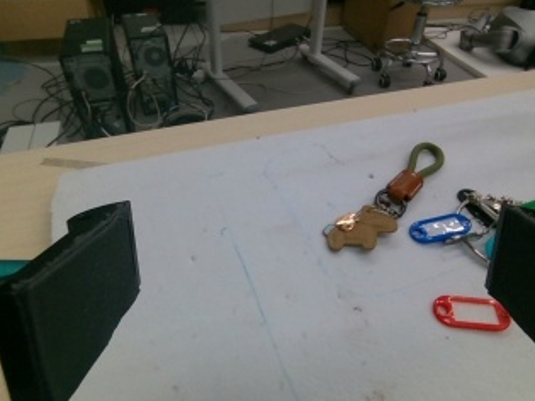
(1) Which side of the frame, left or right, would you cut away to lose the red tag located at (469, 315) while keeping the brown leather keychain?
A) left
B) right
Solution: B
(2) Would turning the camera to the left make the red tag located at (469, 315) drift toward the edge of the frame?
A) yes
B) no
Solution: A
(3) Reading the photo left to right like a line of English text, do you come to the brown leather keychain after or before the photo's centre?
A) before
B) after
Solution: B
